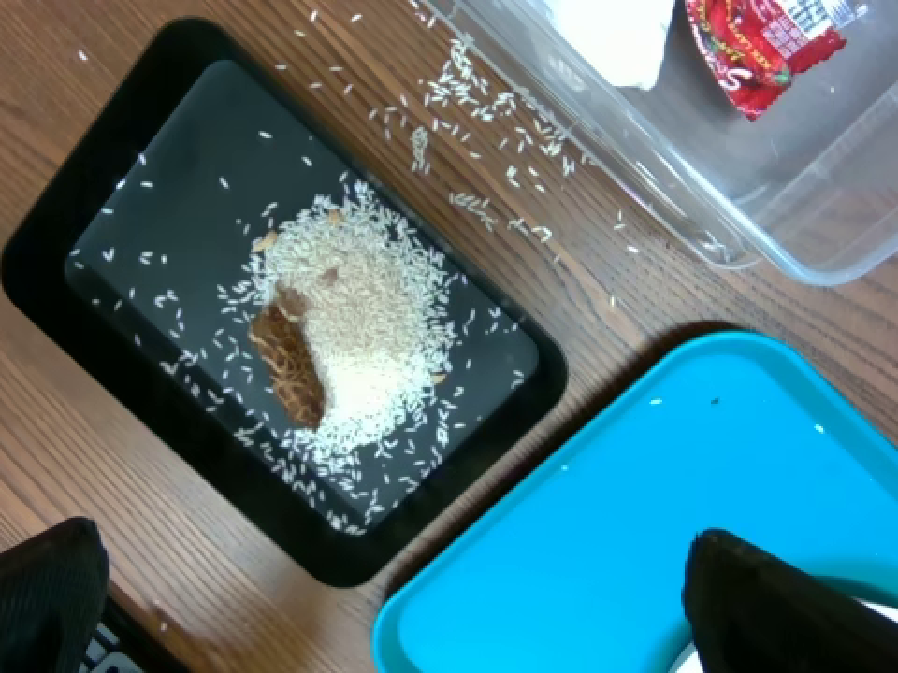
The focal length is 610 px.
With depth held fixed, what translation aligns the gripper with the small red wrapper?
Right: 0.168 m / up: 0.075 m.
left shift needed to align gripper with the black tray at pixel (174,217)?
Yes.
How far forward along the gripper's pointing direction does the small red wrapper sit relative to the gripper's fingertips?
Approximately 0.240 m.
How far ahead, along the approach direction, is the black tray from the gripper fingers?
Approximately 0.269 m.
